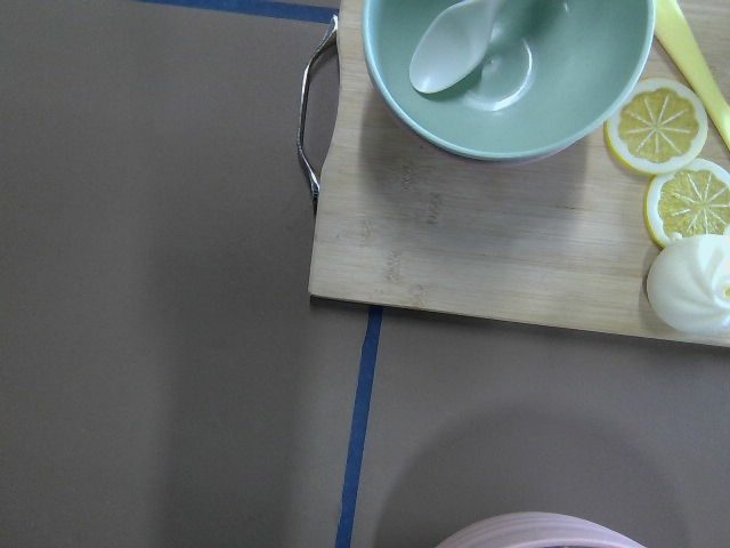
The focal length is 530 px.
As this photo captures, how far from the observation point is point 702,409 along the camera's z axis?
13.06 inches

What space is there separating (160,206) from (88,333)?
0.10 meters

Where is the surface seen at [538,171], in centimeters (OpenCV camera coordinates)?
(10.6, -6.2, 32.5)

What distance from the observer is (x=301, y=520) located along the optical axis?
13.43 inches

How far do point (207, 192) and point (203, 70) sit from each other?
7.8 cm

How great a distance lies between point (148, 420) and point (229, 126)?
19.8 centimetres

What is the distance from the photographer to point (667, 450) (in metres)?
0.33

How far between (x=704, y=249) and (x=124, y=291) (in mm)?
353

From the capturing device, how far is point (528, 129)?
0.925ft

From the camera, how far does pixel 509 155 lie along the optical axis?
25.2 centimetres

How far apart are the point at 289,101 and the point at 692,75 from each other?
0.25 metres

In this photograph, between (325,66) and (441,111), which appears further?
(325,66)

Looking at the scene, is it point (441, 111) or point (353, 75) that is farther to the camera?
point (353, 75)

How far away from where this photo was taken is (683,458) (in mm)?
333

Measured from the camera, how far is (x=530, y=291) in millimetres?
327

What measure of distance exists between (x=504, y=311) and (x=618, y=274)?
0.240 ft

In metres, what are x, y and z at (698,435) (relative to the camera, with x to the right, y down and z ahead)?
(0.210, 0.103, 0.332)

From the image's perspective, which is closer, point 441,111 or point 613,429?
point 441,111

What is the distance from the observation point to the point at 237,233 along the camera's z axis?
339mm

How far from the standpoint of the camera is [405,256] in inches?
12.91

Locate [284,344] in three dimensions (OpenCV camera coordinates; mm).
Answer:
(-53, 46, 340)
